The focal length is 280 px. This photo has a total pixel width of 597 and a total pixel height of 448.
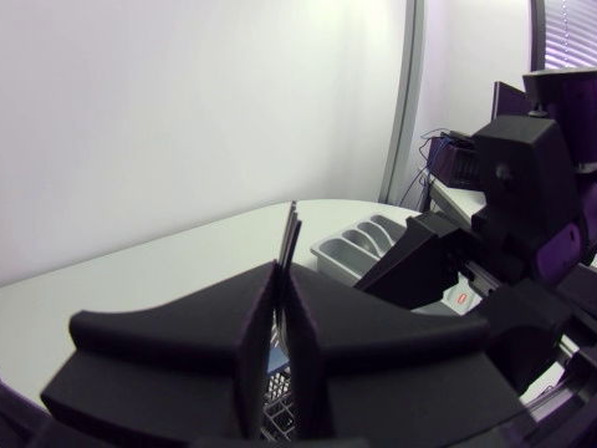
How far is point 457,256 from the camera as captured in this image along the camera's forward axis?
0.153 metres

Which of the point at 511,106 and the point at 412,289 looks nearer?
the point at 412,289

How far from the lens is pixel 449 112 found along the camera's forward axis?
5.685ft

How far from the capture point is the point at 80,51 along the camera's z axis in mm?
347

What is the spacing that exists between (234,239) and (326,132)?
1.693ft

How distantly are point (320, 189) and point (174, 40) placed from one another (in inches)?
28.65

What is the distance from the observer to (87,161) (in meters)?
0.463

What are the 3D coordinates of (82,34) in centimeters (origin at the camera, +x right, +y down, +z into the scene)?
(-41.7, -36.3, 33.1)

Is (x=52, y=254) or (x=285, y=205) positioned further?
(x=285, y=205)

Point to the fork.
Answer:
(291, 237)

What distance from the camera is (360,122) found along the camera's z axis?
1068 mm

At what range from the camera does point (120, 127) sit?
0.489 metres

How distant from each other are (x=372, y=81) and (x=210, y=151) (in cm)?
74.4

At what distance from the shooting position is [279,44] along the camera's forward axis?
0.669 m

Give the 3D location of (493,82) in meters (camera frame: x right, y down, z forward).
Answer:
(1.398, -0.948, 1.452)

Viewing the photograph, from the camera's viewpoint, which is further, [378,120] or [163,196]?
[378,120]

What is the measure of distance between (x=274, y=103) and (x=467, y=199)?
3.104 feet

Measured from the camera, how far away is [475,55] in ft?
4.750
